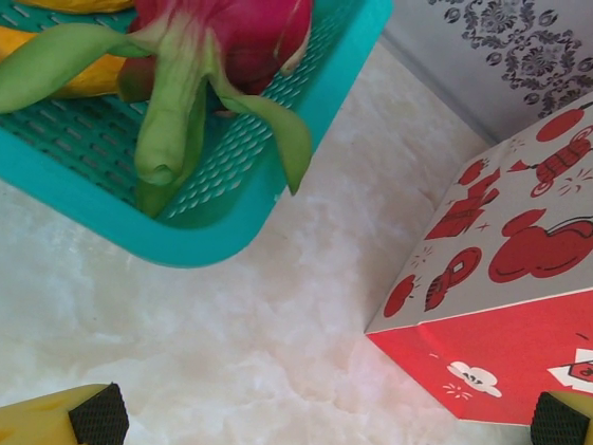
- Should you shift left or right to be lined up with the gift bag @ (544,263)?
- Should be right.
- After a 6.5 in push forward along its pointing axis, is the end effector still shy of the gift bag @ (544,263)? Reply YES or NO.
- NO
